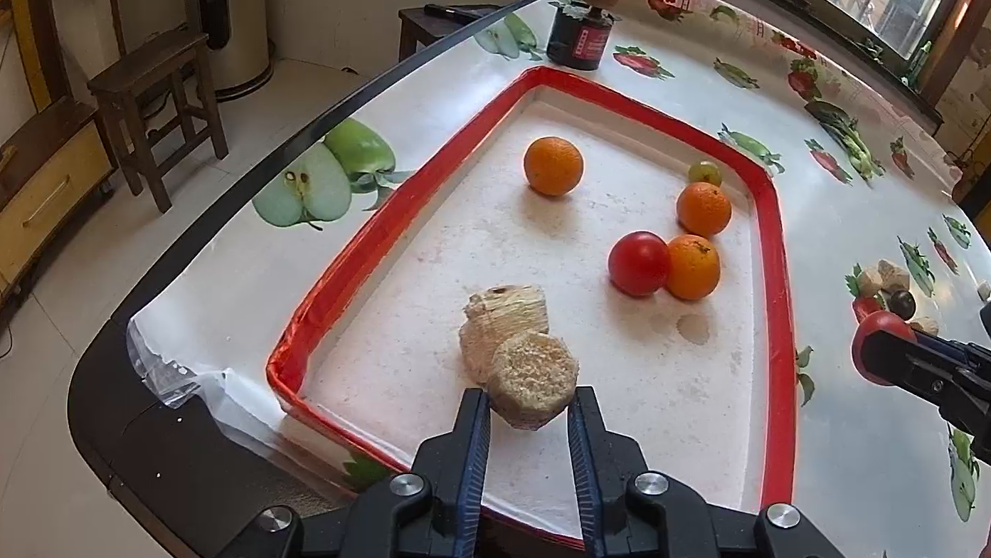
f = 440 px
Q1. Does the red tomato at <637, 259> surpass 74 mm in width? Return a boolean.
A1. false

